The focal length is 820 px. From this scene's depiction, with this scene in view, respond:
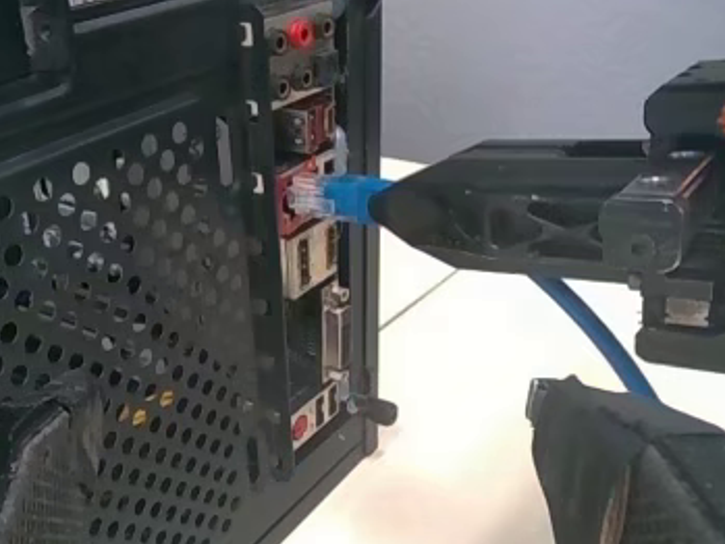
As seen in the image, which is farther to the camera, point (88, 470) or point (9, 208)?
point (9, 208)

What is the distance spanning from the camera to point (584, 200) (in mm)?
176

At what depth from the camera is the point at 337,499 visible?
0.314m

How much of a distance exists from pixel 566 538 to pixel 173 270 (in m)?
0.136

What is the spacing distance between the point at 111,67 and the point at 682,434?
0.139 m

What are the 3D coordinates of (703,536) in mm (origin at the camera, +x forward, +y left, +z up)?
(68, -27, -21)

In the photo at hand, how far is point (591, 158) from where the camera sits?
187 millimetres

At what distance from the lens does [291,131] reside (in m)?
0.240

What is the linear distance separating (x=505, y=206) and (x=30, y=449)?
0.440 ft

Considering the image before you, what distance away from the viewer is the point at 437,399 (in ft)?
1.219

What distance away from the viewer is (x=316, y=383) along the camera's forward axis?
28.6 cm

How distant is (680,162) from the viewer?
6.48 inches

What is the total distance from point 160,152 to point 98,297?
0.123 feet

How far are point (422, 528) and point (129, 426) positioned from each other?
0.452 feet

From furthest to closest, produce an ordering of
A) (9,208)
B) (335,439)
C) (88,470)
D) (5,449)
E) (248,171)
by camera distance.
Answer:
1. (335,439)
2. (248,171)
3. (9,208)
4. (88,470)
5. (5,449)

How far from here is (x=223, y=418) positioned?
0.800 feet

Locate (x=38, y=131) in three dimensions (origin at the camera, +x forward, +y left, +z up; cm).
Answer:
(15.8, 6.4, 2.8)

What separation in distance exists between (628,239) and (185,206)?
0.104 meters

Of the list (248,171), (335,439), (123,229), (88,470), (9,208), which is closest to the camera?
(88,470)

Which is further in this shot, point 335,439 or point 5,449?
point 335,439

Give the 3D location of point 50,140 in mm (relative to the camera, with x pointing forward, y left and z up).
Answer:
(162, 63, 27)

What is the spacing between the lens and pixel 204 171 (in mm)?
207

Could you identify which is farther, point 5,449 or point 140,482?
point 140,482
